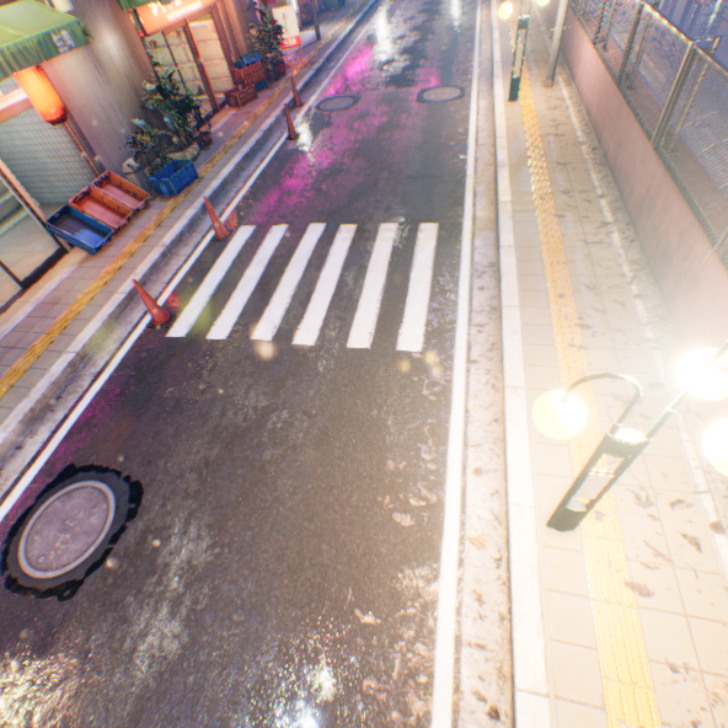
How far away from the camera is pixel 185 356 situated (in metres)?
5.95

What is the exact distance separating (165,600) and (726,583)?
489 cm

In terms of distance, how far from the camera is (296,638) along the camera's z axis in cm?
353

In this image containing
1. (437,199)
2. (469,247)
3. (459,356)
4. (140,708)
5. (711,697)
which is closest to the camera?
(711,697)

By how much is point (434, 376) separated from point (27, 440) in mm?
5521

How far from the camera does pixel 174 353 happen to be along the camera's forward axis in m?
6.02

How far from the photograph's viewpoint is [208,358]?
5857 millimetres

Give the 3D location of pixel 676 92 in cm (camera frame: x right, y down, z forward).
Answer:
(394, -342, 490)

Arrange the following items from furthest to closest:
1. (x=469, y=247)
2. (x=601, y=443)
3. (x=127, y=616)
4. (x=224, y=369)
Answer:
(x=469, y=247), (x=224, y=369), (x=127, y=616), (x=601, y=443)

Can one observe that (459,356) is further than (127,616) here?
Yes

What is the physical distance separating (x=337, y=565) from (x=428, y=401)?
6.86ft

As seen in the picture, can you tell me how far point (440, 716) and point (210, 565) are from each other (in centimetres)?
242

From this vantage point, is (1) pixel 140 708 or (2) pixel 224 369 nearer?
(1) pixel 140 708

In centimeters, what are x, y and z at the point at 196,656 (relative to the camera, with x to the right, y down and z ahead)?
(-149, 258, 354)

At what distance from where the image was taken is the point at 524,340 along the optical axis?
16.5 ft

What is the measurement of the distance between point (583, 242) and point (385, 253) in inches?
124

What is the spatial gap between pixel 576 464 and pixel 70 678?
200 inches

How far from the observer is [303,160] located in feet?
32.4

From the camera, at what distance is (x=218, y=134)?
11.3 metres

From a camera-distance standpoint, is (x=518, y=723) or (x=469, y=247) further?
(x=469, y=247)

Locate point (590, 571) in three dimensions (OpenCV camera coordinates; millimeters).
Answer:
(1907, 1736, 3375)

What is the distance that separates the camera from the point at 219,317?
6.41 m

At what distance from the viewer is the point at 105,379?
19.2 feet
